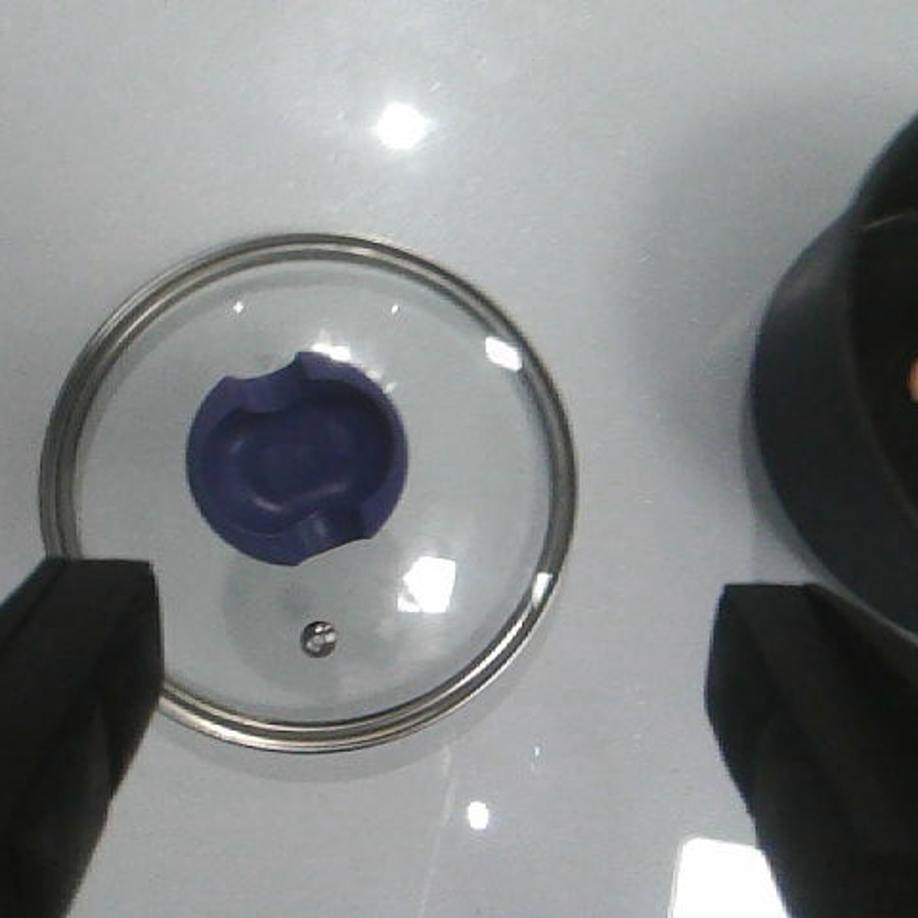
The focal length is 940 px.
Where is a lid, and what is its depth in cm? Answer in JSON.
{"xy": [310, 425], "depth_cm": 26.9}
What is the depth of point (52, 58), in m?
0.348
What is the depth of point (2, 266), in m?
0.328
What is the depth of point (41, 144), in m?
0.339
